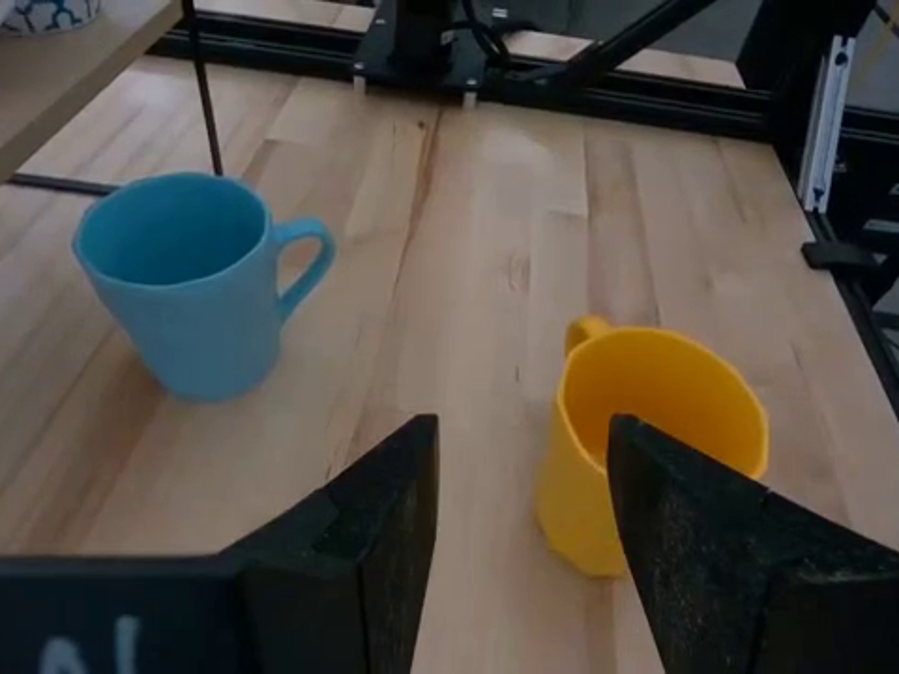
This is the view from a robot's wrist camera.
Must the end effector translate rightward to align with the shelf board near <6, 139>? no
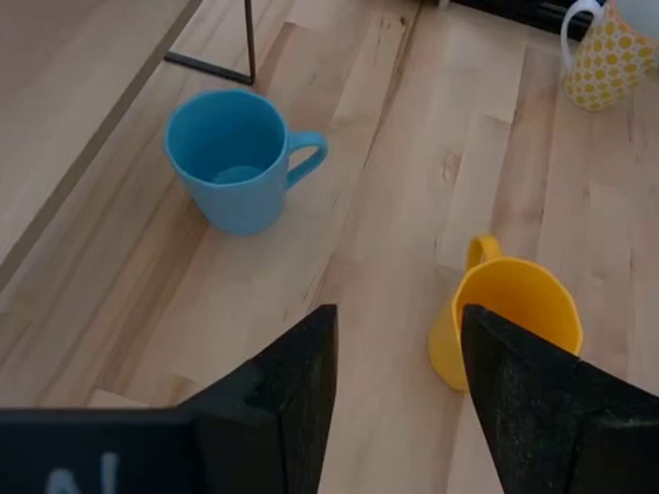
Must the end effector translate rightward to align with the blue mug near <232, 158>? no
